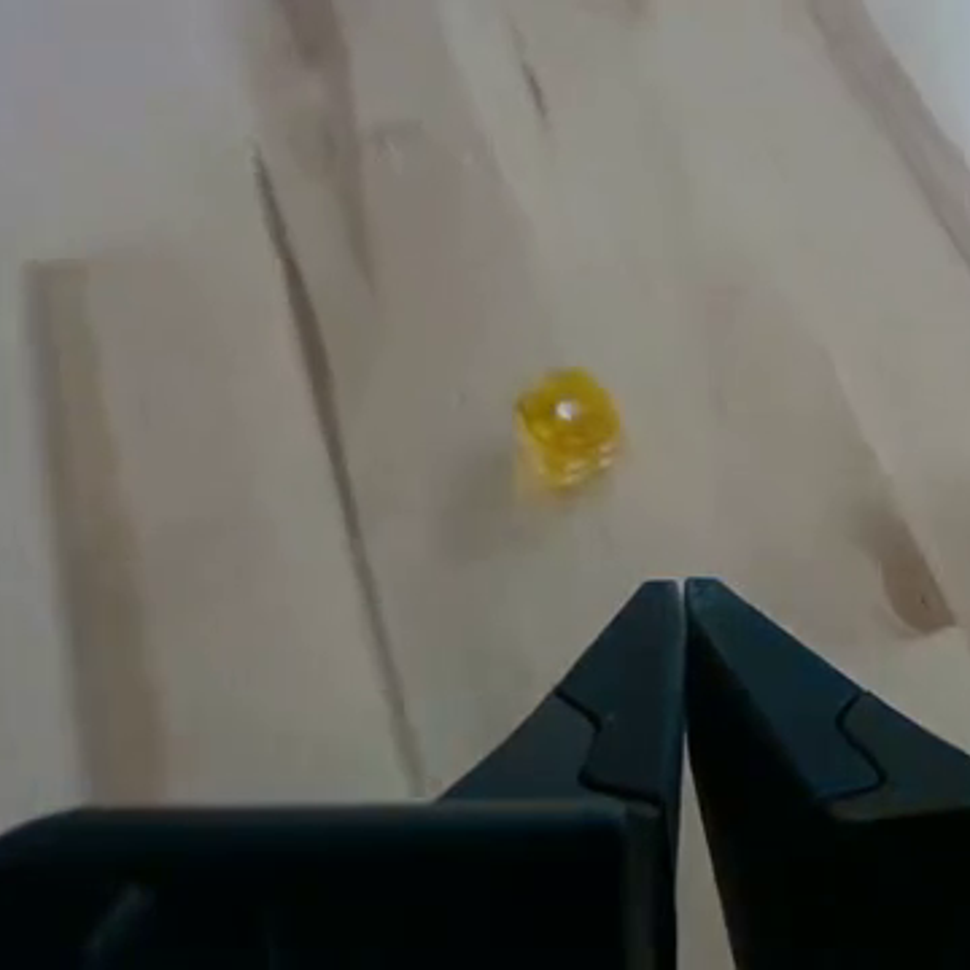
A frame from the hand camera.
Relative to the gripper, how far over to the left or right is the small yellow die (metres)?
Answer:
left by 0.019 m
Distance from the jaw tips to the small yellow die along the approach axis?
A) 0.033 m B) 0.016 m
Answer:
A
Self-check: in my camera frame, up or down to aim at the small yellow die?
A) down B) up
Answer:
B
